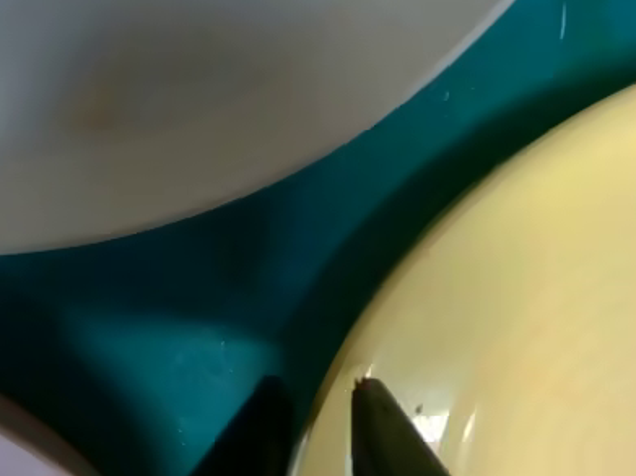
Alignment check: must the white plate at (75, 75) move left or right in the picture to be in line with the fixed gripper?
right

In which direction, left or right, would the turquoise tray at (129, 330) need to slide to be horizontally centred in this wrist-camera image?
right

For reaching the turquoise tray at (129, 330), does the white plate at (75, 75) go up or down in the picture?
down

